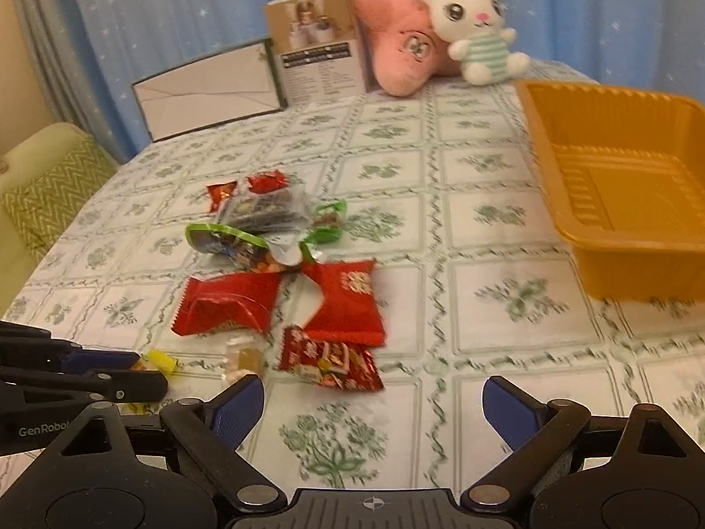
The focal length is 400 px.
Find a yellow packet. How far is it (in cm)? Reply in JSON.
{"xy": [162, 362], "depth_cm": 22.0}
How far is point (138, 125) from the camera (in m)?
1.136
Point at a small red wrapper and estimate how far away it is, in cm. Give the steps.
Position in the image: (329, 359)
Endpoints: (282, 348), (380, 378)
Size in the image = sqrt((380 - 282)^2 + (378 - 348)^2) = 102 px
True size: about 5.2 cm
Depth = focal length * true size / size in the image = 400 * 5.2 / 102 = 20.4 cm
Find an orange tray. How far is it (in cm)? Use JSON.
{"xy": [691, 269], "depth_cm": 16.2}
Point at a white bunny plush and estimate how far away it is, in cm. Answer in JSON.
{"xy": [474, 31], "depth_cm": 46.6}
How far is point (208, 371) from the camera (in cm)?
22.2
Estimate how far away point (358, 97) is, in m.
0.557
